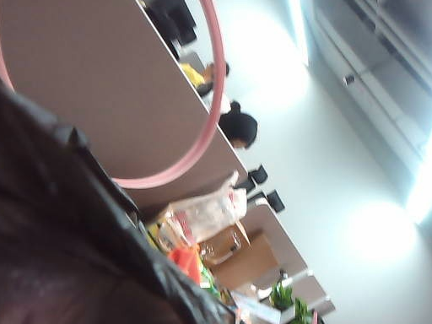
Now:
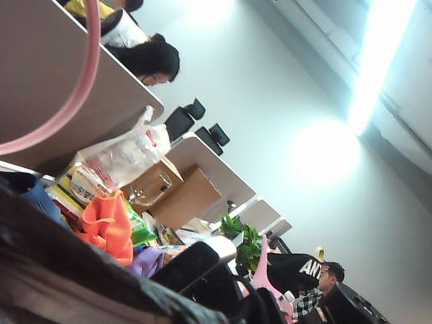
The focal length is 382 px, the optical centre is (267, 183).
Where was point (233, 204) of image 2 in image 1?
[285, 274]
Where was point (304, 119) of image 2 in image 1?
[361, 199]
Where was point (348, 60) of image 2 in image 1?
[414, 147]
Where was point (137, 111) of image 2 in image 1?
[225, 175]
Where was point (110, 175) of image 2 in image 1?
[192, 229]
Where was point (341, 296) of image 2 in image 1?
moved
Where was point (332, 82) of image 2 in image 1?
[395, 166]
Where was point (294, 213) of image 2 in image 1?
[340, 295]
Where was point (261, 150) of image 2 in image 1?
[314, 223]
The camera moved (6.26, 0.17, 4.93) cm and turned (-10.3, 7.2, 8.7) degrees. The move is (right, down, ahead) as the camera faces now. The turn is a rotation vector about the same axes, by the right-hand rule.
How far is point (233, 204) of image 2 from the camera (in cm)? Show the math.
In image 1: (285, 274)
Lens distortion: small
Without the rotation = (285, 274) rotated by (10.3, -7.2, -8.7) degrees = (245, 204)
Disparity in x = 245 - 233 = 12 px
Pixels from centre = 245 - 267 = -22 px
Depth = (focal length * move right - pixels from centre * move ahead) / disparity = (382 * 6.26 - (-22) * 4.93) / 12 = (2391.32 - (-108.46)) / 12 = 2499.78 / 12 = 208.3 cm
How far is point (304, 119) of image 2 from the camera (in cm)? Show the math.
In image 1: (361, 199)
Lens distortion: small
Without the rotation = (361, 199) rotated by (10.3, -7.2, -8.7) degrees = (308, 120)
Disparity in x = 308 - 304 = 4 px, too small to triangulate
Depth by eye ≈ 486.2 cm
